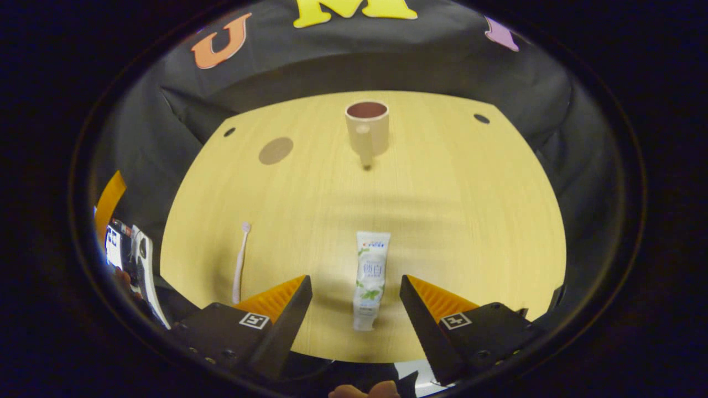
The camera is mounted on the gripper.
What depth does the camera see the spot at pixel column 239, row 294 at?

about 24.9 centimeters

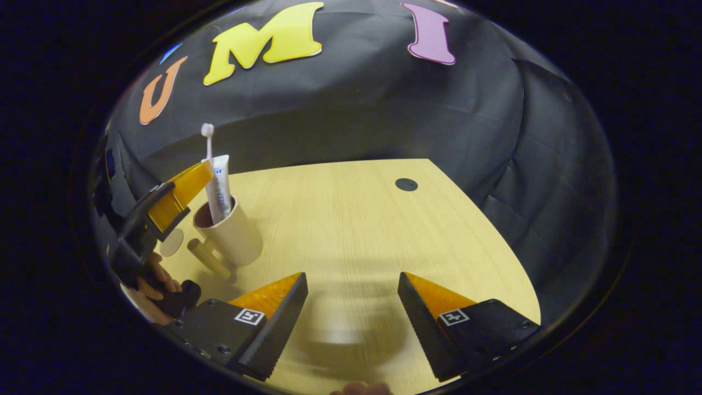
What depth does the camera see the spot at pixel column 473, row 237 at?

about 27.3 centimeters

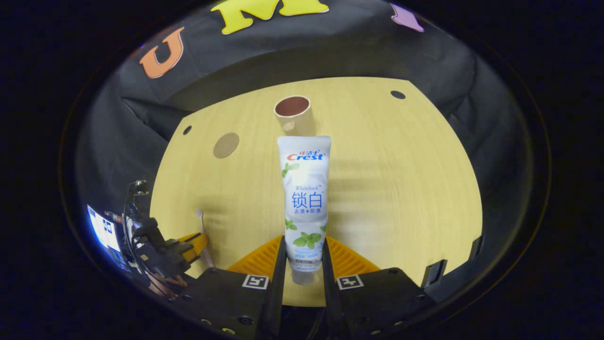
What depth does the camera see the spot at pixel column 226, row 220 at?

about 29.8 centimeters

